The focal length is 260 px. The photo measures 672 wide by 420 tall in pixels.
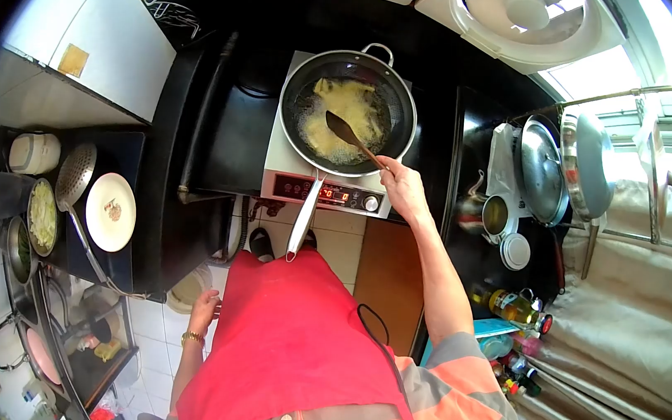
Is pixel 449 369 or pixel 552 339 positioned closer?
pixel 449 369

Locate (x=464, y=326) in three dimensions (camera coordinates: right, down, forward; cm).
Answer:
(22.9, 20.3, 37.5)

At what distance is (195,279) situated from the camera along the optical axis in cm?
111.6

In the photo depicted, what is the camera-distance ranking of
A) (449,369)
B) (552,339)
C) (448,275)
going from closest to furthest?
(449,369) → (448,275) → (552,339)

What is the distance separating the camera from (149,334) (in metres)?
1.242

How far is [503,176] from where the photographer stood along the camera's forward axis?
26.69 inches

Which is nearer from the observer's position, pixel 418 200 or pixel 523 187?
pixel 418 200

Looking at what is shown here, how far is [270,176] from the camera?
24.86 inches

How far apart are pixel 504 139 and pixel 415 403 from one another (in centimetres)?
72.7

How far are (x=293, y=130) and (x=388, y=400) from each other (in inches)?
23.04

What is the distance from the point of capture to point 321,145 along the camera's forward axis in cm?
62.1

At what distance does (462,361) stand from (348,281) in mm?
1319

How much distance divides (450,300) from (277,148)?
1.713ft

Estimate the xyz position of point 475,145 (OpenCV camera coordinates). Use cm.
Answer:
(45.8, -22.5, 74.0)

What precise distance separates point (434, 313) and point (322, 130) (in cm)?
48.5

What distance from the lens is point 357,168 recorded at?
0.646 m

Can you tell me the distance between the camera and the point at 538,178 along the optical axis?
60.1 centimetres

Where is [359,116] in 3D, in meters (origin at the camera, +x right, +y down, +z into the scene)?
(0.061, -0.248, 0.640)

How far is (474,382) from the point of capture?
0.219 meters

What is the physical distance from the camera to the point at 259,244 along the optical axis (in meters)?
1.347

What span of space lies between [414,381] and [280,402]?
0.153 metres

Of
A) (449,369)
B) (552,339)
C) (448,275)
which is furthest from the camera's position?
(552,339)

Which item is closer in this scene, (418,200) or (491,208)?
(418,200)
